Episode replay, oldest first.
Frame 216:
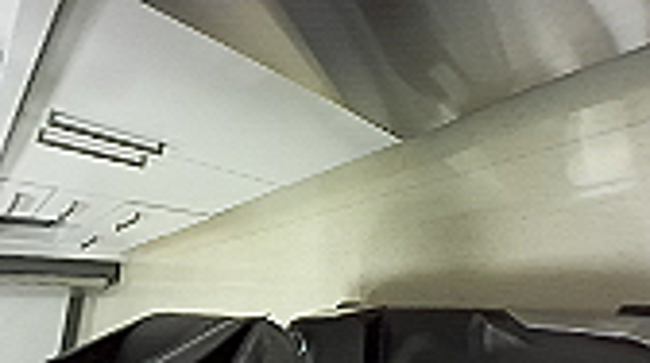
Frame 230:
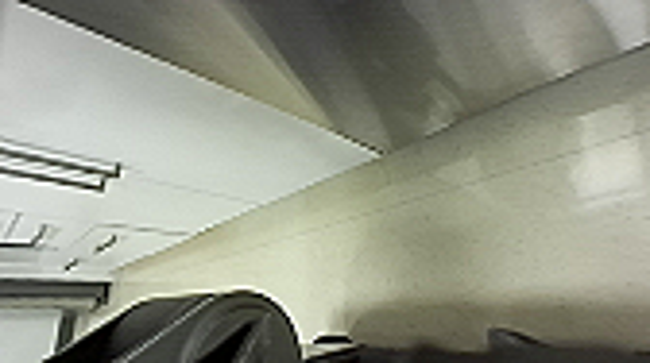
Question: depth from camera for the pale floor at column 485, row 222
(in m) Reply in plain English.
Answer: That's 0.709 m.

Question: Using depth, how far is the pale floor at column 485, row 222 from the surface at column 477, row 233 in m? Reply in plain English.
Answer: They're about 0.028 m apart.

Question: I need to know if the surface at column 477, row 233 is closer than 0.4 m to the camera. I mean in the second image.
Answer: nope

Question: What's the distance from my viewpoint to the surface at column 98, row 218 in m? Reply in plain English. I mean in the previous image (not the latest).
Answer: It's roughly 1.482 m from the lens.

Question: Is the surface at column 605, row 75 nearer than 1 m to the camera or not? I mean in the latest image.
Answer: yep

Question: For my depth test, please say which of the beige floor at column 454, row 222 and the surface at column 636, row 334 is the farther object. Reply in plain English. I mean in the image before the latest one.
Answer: My answer is the beige floor at column 454, row 222.

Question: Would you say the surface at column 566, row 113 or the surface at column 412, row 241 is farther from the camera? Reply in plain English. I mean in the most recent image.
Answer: That's the surface at column 412, row 241.

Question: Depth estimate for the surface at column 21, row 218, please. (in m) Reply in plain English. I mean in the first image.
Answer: Maybe 1.405 m.

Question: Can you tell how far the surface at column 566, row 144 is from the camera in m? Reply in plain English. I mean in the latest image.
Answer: I'd say 0.639 m.

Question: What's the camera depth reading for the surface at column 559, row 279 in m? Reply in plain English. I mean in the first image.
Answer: 0.687 m from the camera.

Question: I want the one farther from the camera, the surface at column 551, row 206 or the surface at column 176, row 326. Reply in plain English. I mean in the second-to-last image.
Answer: The surface at column 551, row 206 is deeper.

